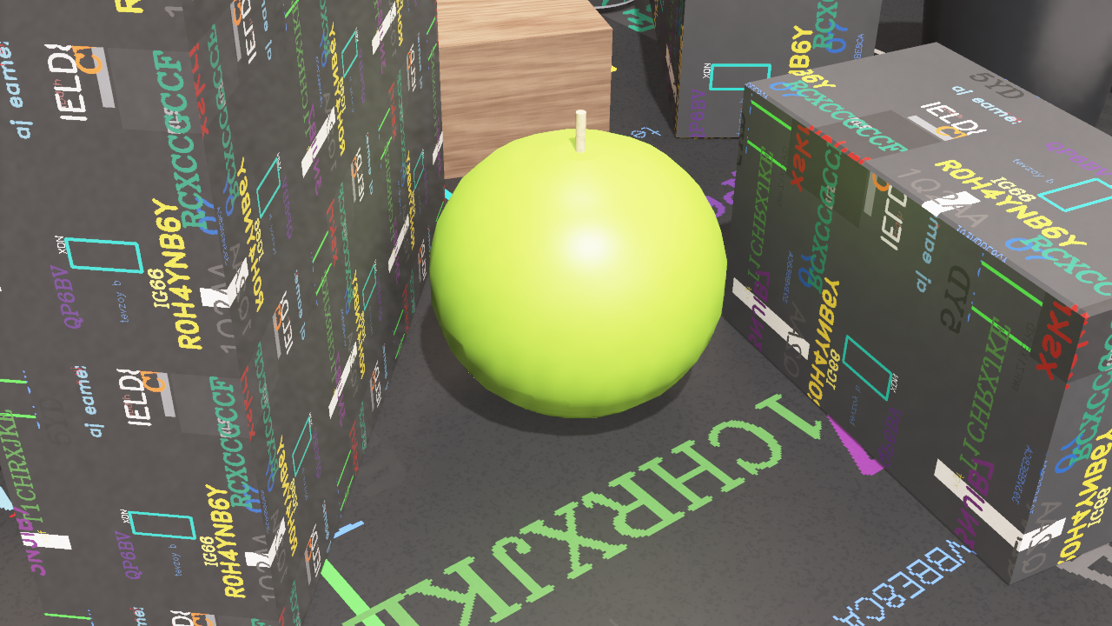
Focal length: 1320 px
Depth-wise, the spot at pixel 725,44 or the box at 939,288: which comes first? The box at 939,288
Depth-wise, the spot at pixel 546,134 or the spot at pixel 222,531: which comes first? The spot at pixel 222,531
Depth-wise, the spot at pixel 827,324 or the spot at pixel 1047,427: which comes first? The spot at pixel 1047,427
